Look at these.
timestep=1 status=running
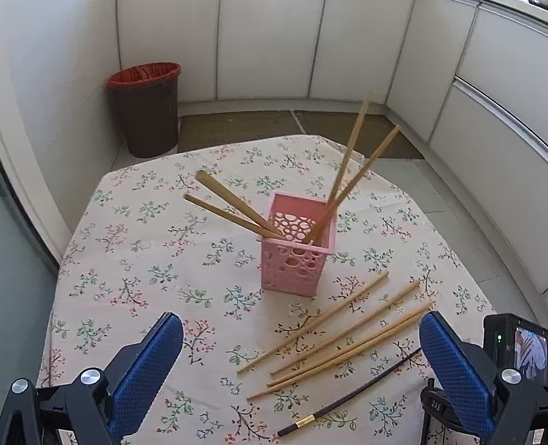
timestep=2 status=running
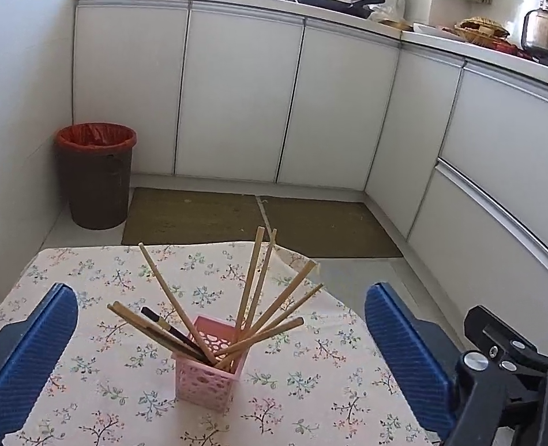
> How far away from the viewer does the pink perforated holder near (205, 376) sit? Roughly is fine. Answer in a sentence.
Along the camera's viewing axis, the pink perforated holder near (205, 376) is 15 inches out.
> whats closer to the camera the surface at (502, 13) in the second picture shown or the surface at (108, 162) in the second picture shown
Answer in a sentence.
Between the surface at (108, 162) in the second picture shown and the surface at (502, 13) in the second picture shown, the nearer to the camera turns out to be the surface at (108, 162) in the second picture shown.
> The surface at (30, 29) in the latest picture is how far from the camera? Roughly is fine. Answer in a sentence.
The image puts the surface at (30, 29) in the latest picture at a depth of 25 inches.
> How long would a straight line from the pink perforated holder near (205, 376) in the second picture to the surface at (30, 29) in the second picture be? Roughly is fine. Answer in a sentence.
The surface at (30, 29) in the second picture lies at a distance from the pink perforated holder near (205, 376) in the second picture of about 34 inches.
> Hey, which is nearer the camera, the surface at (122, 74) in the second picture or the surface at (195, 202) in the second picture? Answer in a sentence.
Looking at the surface at (122, 74) in the second picture and the surface at (195, 202) in the second picture, the camera sits closer to the surface at (122, 74) in the second picture.
